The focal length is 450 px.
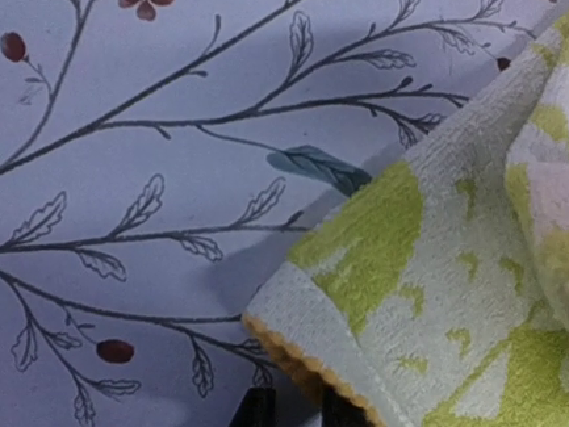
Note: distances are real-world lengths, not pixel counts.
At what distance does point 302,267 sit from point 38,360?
0.206 ft

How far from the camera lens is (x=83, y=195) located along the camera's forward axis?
8.9cm

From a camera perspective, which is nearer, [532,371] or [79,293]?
[79,293]

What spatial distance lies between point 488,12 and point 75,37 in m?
0.113

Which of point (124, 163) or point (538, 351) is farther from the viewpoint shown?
point (538, 351)

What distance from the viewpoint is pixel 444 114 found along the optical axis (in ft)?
0.362

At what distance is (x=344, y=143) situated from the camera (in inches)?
4.07

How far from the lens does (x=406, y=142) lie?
0.107 meters

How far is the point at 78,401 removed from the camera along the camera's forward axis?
3.49 inches

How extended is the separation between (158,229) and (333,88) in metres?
0.051

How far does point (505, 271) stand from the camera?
109 mm

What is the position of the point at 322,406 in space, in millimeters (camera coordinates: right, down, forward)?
(8, 40, 88)

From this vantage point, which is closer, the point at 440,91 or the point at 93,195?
the point at 93,195

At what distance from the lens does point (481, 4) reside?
114 millimetres

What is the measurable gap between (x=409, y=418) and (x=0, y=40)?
133 millimetres

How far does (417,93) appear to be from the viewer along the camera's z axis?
10.8cm

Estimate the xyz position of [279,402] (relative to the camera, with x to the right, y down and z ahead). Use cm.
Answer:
(-0.1, 4.5, 10.0)

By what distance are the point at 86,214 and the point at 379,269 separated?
6.5cm

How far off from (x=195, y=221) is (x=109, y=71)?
3.8cm

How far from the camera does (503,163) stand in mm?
107

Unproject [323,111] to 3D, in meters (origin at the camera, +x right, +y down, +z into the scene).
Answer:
(0.009, -0.024, 0.102)
